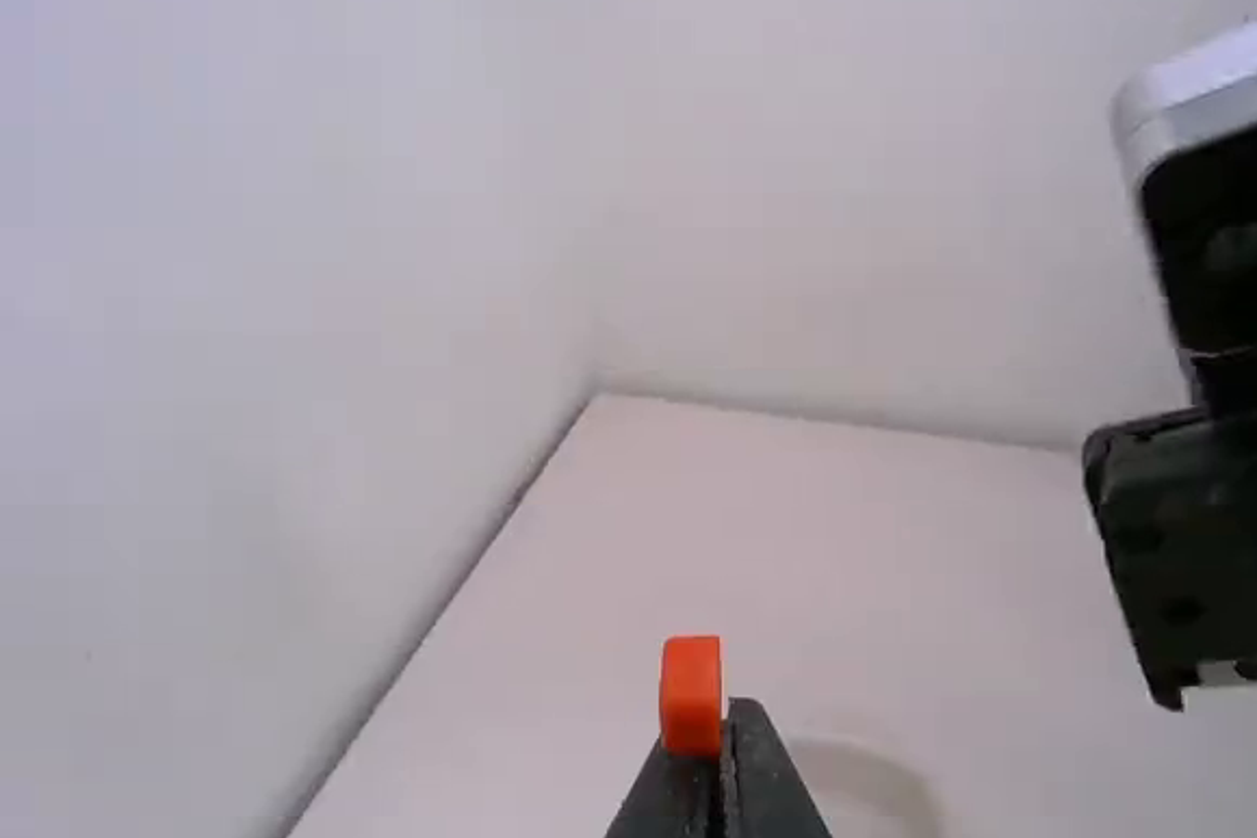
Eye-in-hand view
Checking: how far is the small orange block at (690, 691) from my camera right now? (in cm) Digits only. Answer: 7.6
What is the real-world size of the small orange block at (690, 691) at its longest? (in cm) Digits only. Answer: 1.1
